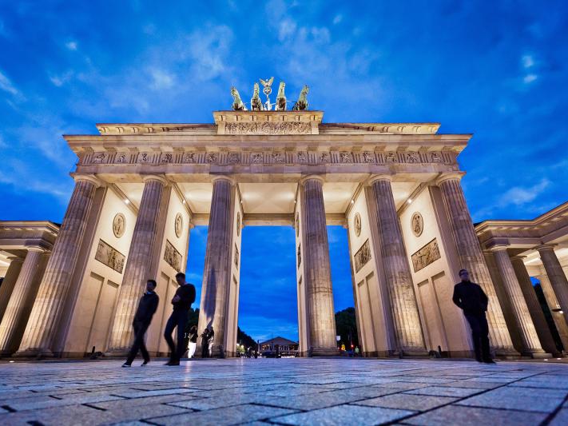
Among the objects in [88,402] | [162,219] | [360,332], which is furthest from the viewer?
[360,332]

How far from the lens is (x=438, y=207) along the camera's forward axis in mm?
16004

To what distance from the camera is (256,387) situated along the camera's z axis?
86.3 inches

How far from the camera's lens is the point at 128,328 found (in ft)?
39.6

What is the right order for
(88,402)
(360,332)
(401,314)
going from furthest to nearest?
(360,332)
(401,314)
(88,402)

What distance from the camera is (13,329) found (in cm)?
1284

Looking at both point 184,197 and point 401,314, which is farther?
point 184,197

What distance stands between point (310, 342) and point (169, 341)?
8.18 m

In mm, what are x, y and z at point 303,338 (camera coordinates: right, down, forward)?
(1001, 6634, 15516)

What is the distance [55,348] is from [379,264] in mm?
15665

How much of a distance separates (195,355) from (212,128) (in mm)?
12630

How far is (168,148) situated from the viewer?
53.7ft

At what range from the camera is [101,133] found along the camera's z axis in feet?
56.8

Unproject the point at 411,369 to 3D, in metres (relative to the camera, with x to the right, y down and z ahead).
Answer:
(1.80, 2.22, 4.21)

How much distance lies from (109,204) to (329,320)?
13.6 m

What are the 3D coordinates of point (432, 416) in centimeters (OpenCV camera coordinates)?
(55, 75, 111)

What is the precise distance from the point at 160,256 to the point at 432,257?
1455cm

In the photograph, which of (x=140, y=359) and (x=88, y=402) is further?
(x=140, y=359)

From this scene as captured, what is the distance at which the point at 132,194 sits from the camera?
59.1 ft

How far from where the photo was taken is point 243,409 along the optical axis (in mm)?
1303

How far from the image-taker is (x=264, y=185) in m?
18.5

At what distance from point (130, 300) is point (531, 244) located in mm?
22839

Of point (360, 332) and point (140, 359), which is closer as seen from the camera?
point (140, 359)
